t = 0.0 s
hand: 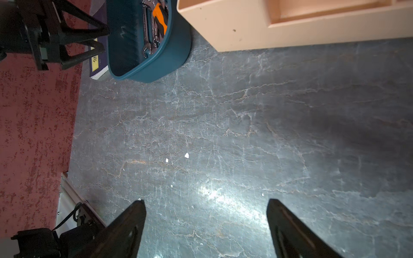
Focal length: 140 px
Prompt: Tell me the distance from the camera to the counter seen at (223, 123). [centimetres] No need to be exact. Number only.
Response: 22

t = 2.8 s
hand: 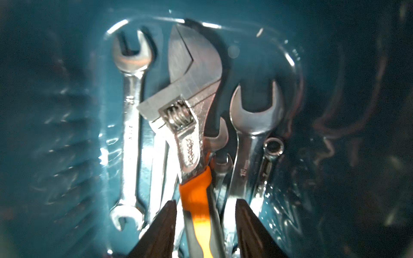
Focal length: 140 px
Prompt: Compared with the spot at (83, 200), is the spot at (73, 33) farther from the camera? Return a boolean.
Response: false

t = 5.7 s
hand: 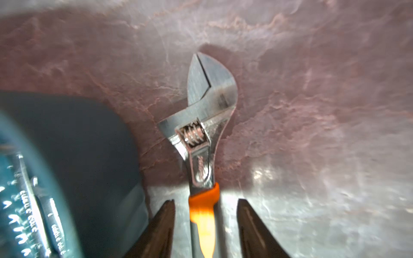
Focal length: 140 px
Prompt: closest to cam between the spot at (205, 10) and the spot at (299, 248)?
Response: spot at (205, 10)

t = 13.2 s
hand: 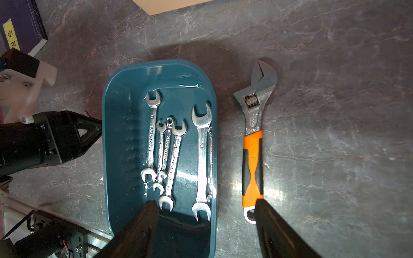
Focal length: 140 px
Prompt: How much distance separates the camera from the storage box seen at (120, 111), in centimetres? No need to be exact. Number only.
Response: 23

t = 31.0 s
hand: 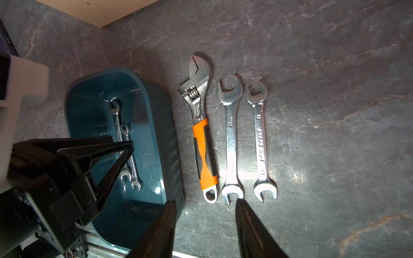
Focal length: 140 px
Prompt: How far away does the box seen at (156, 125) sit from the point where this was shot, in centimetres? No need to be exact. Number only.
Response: 18

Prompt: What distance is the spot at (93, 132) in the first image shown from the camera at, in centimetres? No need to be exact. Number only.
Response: 44

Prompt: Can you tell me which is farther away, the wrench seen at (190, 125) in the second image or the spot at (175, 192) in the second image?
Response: spot at (175, 192) in the second image

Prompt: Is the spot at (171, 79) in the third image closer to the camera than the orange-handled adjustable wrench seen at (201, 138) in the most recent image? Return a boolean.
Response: true

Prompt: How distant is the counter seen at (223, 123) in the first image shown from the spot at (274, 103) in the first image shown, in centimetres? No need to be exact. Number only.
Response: 7

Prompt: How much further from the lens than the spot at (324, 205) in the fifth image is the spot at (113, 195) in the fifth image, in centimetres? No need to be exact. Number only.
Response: 10

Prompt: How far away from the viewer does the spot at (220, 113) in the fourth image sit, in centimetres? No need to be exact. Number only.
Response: 21

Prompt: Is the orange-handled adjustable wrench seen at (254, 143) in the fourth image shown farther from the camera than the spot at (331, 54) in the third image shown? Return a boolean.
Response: true

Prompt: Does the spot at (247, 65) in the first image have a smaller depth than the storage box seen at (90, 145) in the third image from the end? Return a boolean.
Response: false

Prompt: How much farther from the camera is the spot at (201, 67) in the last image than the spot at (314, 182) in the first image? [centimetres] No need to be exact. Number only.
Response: 4

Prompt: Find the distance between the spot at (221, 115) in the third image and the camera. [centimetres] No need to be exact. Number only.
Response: 9

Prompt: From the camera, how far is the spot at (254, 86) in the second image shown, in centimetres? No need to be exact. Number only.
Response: 10

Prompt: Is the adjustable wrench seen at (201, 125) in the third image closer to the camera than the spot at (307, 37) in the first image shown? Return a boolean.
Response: true

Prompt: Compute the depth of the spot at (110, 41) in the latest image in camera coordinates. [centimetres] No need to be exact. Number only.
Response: 26

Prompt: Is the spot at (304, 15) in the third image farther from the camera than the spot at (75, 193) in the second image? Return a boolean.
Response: false

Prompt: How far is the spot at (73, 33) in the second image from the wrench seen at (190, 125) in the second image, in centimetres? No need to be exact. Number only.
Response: 9

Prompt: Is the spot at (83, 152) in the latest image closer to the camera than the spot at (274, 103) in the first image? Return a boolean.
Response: true

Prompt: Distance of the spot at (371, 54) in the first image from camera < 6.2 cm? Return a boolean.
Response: false

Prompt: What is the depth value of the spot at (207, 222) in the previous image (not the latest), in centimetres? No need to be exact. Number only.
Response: 23

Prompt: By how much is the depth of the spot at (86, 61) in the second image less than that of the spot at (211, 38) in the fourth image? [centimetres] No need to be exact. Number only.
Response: 12

